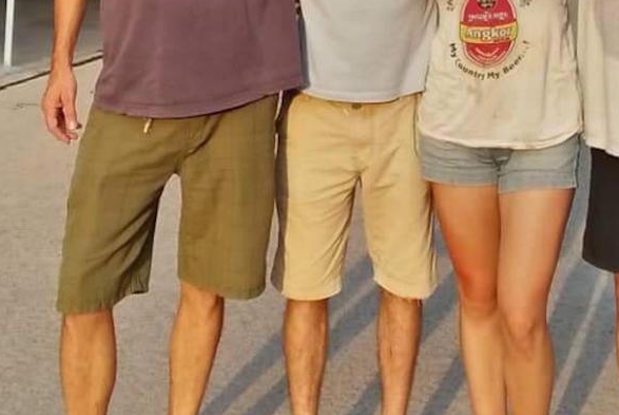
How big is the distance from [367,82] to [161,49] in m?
0.47

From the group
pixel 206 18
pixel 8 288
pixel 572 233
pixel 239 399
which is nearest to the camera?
pixel 206 18

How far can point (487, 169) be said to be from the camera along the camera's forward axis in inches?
129

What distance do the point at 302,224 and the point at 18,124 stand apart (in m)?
4.92

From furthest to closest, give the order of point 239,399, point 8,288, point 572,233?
point 572,233 > point 8,288 > point 239,399

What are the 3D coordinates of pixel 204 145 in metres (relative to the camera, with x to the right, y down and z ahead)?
(-0.24, -0.14, 3.34)

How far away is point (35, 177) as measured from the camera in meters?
6.99

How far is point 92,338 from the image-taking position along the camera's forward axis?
3337 mm

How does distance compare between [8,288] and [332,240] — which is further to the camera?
[8,288]

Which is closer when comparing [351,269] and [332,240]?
[332,240]

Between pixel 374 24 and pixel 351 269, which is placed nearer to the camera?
pixel 374 24

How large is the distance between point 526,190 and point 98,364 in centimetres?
103

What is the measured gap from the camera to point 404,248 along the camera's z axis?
137 inches

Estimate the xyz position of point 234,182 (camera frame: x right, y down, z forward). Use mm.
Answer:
(-170, -59, 3359)

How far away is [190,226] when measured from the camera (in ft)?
11.2

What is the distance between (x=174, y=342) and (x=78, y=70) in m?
6.70

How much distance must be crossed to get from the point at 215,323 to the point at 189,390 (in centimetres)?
17

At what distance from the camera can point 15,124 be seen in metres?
8.13

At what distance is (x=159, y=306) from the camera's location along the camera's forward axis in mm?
5174

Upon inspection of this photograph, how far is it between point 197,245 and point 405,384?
0.64 metres

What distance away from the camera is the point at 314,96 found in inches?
133

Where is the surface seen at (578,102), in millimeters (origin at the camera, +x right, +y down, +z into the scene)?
(603, -233, 3217)

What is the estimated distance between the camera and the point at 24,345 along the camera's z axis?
4.73 metres
